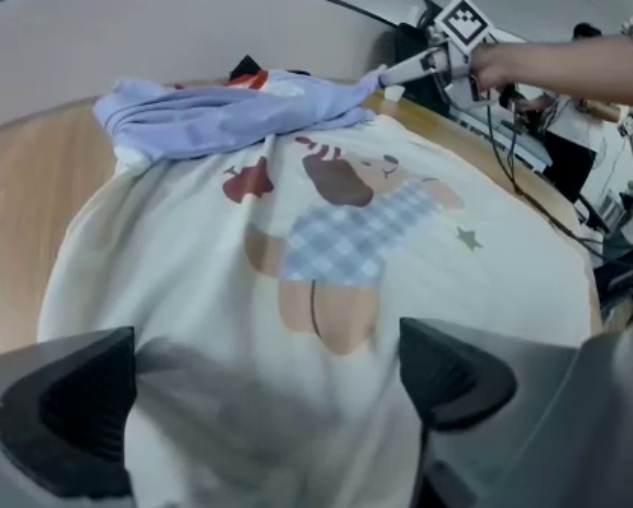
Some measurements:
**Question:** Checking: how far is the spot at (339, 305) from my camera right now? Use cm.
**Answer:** I'd say 12.5 centimeters.

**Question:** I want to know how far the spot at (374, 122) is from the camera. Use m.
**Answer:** 0.334 meters or so.

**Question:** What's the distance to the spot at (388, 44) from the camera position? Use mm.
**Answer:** I'd say 655 millimeters.

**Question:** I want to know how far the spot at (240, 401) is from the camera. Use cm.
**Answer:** About 8.2 centimeters.

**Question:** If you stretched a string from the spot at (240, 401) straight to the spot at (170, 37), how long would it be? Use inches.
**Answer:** 22.3 inches

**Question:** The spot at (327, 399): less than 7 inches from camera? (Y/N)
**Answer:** Y

